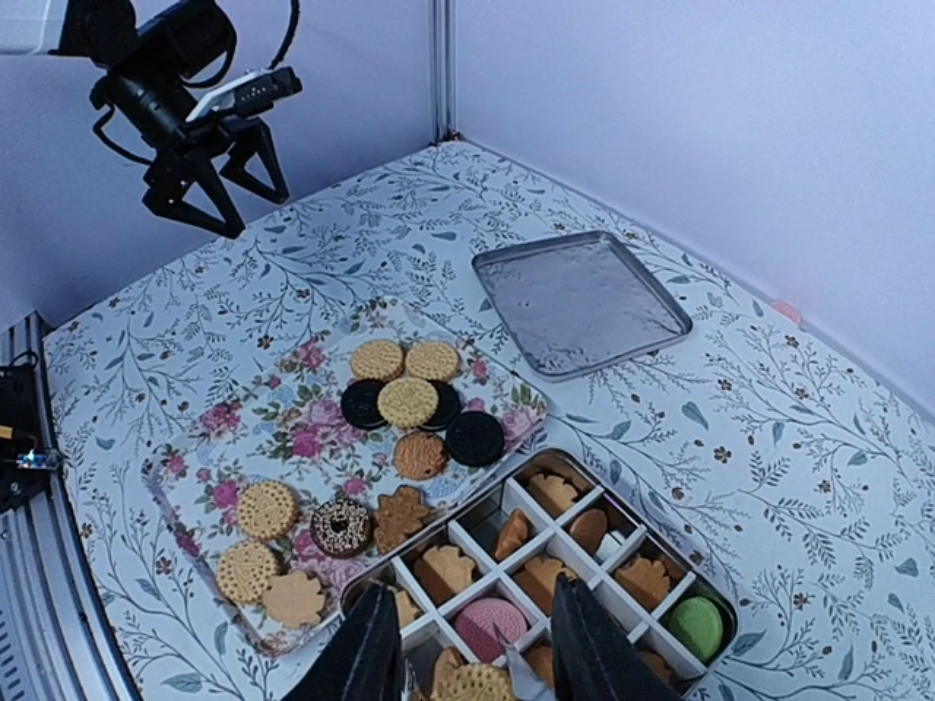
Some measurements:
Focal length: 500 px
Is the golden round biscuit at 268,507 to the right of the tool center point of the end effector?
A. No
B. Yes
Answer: A.
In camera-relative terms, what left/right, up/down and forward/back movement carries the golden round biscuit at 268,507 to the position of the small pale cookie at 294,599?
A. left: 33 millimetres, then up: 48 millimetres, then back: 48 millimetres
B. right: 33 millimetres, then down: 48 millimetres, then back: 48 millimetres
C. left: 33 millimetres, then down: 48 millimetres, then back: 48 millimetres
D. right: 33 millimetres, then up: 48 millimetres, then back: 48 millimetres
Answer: B.
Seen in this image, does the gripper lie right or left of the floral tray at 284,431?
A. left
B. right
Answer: B.
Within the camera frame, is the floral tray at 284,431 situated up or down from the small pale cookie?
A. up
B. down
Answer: A.
